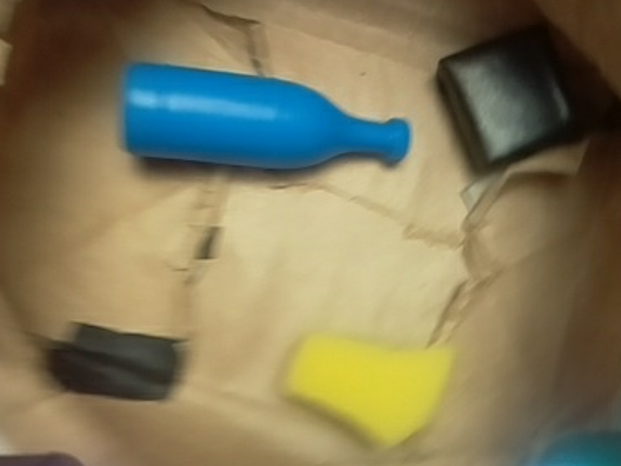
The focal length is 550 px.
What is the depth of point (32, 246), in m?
0.219
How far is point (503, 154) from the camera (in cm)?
20.8
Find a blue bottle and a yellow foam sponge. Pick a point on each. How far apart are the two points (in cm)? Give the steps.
Blue bottle: at (184, 114), depth ≈ 18.9 cm
Yellow foam sponge: at (384, 390), depth ≈ 19.8 cm
Gap in the image plane ≈ 11.9 cm
Depth gap = 19.8 - 18.9 = 0.9 cm
Distance = √(gap in the image plane² + depth gap²) = √(11.9² + 0.9²) = 11.9 cm
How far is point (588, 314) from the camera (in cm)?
22.2
